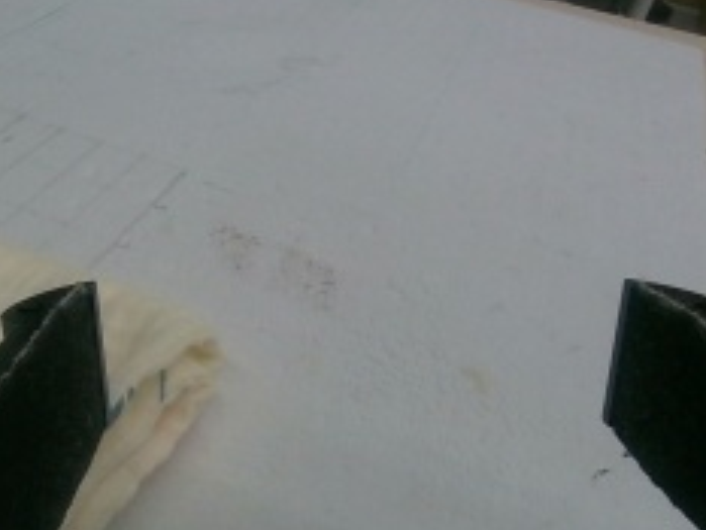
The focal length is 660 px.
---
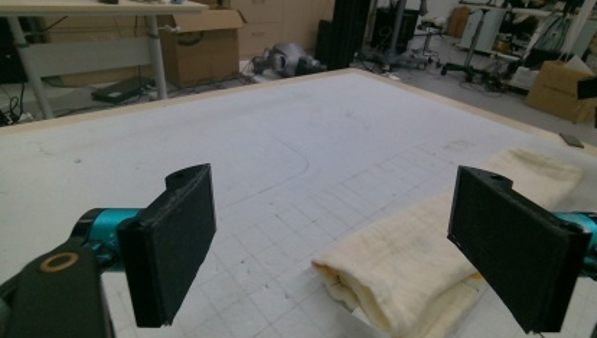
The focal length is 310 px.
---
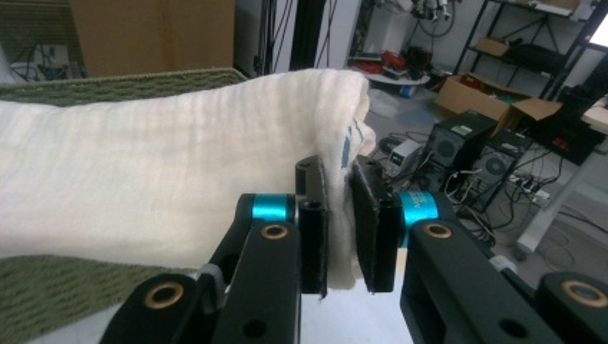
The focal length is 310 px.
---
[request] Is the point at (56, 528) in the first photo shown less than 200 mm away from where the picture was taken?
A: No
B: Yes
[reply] B
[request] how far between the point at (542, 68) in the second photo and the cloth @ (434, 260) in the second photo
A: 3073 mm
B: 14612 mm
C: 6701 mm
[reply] A
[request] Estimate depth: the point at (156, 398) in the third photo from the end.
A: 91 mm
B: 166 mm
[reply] B
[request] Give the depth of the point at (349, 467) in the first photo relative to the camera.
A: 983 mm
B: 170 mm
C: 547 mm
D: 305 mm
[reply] B
